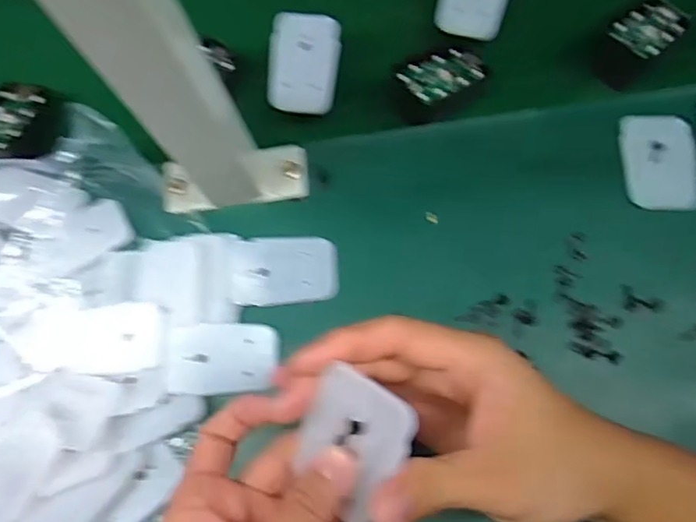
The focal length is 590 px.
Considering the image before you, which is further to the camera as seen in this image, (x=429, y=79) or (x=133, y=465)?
(x=429, y=79)

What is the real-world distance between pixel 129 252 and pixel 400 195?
0.625 feet

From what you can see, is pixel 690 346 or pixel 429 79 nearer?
pixel 690 346

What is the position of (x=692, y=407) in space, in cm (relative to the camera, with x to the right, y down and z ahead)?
(23.1, 9.8, 38.6)

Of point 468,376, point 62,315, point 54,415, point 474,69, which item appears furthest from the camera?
point 474,69

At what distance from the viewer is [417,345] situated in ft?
0.804

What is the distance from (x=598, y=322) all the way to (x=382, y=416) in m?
0.208

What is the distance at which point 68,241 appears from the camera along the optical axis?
1.367 ft

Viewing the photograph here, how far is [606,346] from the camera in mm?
369

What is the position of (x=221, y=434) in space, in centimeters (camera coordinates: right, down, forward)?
(-6.1, 8.3, 28.6)

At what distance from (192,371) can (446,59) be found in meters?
0.281

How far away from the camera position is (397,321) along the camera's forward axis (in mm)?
249

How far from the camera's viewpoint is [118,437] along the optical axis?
364mm

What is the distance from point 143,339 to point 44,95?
219 mm

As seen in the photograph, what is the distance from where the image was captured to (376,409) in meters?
0.234

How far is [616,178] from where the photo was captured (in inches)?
15.82

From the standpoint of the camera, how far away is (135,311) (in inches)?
15.25

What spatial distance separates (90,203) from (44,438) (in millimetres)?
167

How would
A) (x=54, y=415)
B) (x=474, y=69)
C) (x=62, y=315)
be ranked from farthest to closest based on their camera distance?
(x=474, y=69)
(x=62, y=315)
(x=54, y=415)

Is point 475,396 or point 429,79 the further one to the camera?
point 429,79

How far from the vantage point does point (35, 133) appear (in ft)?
1.453

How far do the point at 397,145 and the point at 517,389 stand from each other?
230mm

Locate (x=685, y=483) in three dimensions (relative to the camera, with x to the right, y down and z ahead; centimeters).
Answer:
(15.0, 9.9, 25.6)
